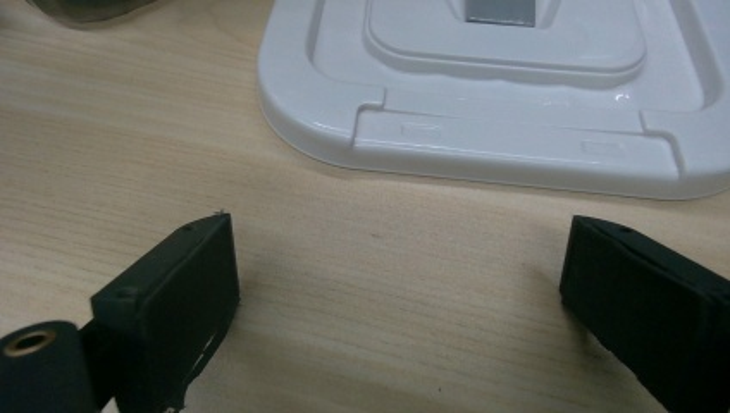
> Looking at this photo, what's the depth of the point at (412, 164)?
roughly 11.2 centimetres
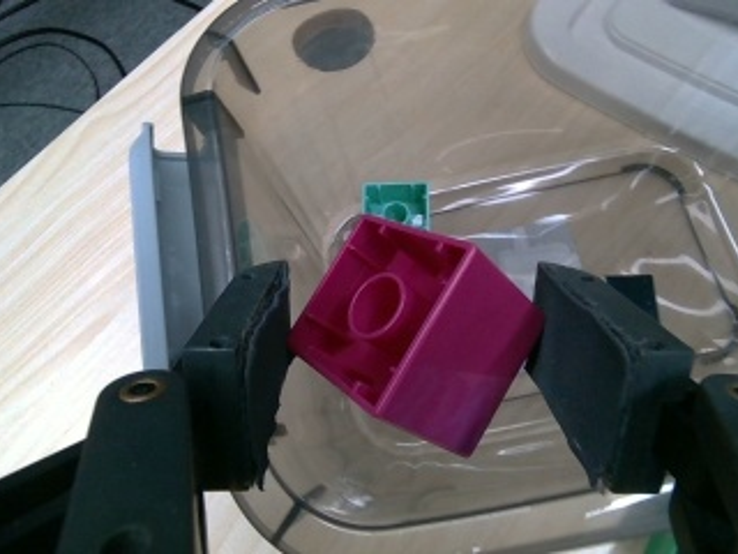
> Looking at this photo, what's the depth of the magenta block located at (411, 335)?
roughly 8.7 centimetres
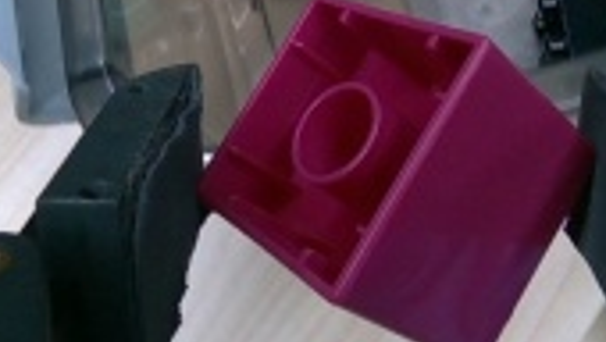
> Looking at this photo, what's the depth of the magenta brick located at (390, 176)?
roughly 8.9 centimetres
